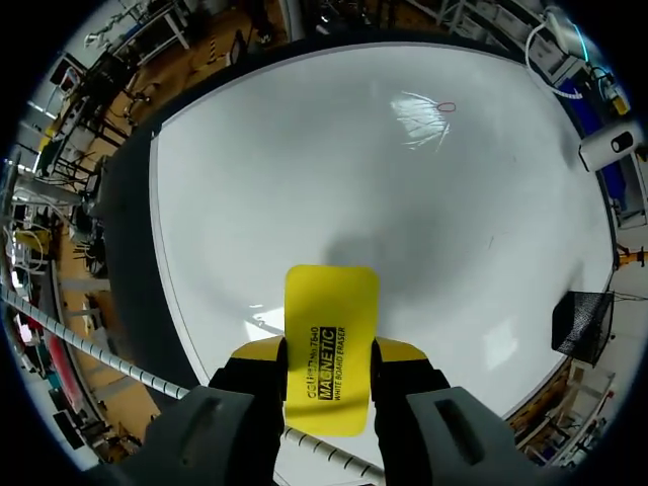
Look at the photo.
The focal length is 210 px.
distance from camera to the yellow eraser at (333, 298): 10cm
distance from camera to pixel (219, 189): 19cm
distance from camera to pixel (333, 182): 18cm
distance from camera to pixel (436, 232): 18cm
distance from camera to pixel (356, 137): 19cm
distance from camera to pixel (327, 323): 10cm
